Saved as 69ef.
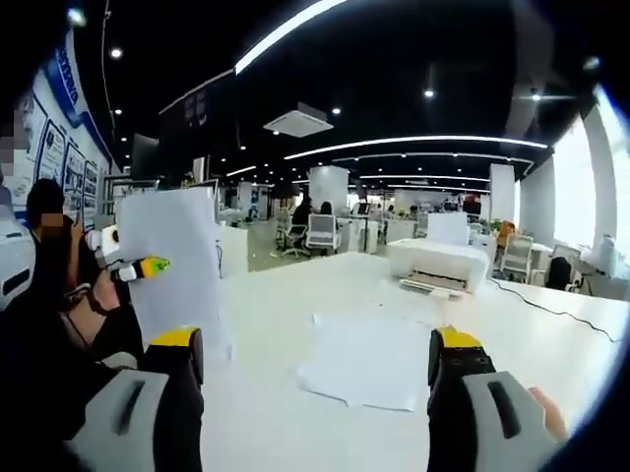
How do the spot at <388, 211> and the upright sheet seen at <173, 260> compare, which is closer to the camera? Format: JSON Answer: {"estimate": "upright sheet seen at <173, 260>"}
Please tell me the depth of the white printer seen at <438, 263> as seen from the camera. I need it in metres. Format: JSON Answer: {"estimate_m": 0.69}
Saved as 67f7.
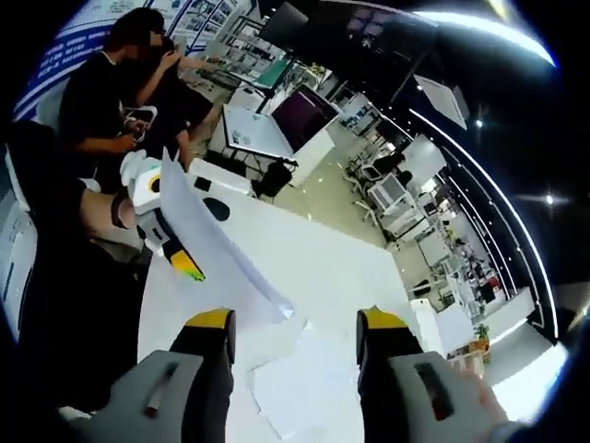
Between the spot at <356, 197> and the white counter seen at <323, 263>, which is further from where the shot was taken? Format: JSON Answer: {"estimate": "spot at <356, 197>"}
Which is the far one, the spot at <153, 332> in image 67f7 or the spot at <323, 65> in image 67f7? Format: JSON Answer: {"estimate": "spot at <323, 65> in image 67f7"}
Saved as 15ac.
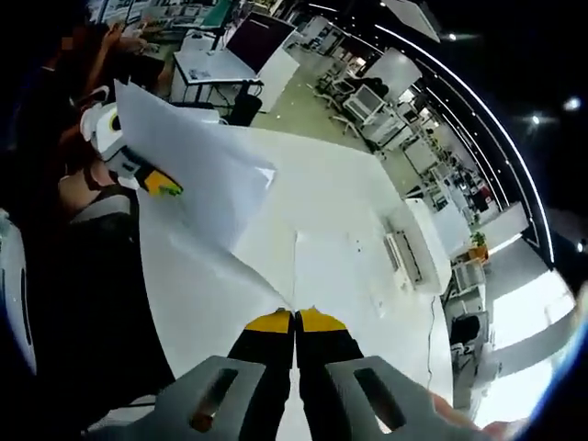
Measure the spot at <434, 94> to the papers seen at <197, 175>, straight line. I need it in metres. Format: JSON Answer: {"estimate_m": 6.60}
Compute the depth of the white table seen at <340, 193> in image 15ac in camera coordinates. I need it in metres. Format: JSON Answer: {"estimate_m": 0.70}
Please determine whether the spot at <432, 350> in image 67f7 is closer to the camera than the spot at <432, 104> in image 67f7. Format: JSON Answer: {"estimate": true}
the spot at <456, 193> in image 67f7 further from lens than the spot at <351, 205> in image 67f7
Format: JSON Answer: {"estimate": true}
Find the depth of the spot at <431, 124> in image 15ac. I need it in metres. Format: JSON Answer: {"estimate_m": 4.12}
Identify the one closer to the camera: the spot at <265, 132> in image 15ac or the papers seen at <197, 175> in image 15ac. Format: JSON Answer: {"estimate": "papers seen at <197, 175> in image 15ac"}
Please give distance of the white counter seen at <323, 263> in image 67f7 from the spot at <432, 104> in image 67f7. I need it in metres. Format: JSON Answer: {"estimate_m": 3.70}
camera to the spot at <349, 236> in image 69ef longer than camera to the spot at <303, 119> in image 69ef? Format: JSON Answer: {"estimate": true}
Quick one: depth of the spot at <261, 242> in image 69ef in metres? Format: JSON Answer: {"estimate_m": 5.15}
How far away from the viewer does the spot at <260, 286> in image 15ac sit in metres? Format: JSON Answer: {"estimate_m": 0.40}
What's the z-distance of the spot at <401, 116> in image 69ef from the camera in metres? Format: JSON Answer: {"estimate_m": 2.99}
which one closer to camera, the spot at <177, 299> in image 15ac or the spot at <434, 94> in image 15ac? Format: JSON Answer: {"estimate": "spot at <177, 299> in image 15ac"}
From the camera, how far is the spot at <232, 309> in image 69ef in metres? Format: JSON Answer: {"estimate_m": 0.51}
